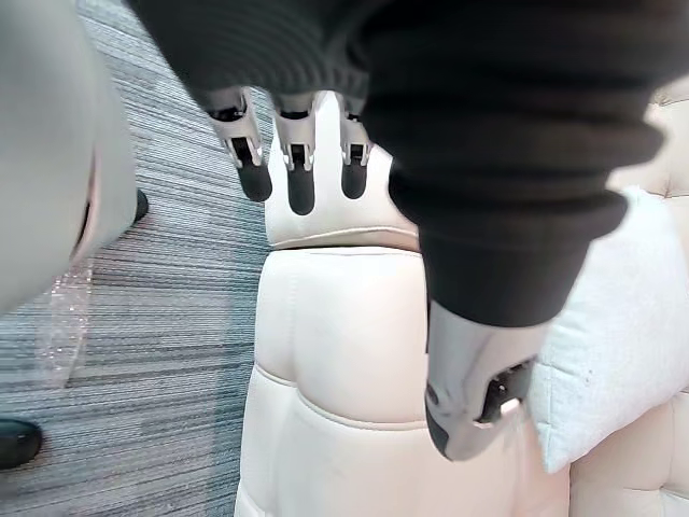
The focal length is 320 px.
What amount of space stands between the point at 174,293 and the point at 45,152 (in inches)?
17.23

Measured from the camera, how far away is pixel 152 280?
0.56m

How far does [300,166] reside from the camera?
0.16 m

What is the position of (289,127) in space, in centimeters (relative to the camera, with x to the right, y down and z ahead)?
(-2.7, -6.0, 14.0)

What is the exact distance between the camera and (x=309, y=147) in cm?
15.5

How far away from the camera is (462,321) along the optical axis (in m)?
0.07

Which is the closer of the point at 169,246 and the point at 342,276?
the point at 342,276

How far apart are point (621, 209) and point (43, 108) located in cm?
25.1

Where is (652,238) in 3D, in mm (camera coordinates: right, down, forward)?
(386, -37, 416)

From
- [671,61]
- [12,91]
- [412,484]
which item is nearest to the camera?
[671,61]

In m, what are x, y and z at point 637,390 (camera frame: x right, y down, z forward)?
(0.337, 0.145, 0.382)

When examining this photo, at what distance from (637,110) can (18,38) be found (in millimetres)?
241

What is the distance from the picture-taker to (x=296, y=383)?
424 millimetres

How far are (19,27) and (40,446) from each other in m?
0.57

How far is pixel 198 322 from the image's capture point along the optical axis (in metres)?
0.60

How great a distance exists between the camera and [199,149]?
609 millimetres

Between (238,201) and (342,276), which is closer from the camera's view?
(342,276)

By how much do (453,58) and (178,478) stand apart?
73.2cm

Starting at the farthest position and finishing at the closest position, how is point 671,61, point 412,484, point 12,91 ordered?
1. point 412,484
2. point 12,91
3. point 671,61

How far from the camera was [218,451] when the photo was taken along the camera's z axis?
61.2cm

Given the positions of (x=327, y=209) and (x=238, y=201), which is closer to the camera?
(x=327, y=209)

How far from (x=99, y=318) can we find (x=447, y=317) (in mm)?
610

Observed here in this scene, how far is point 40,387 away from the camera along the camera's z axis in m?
0.47
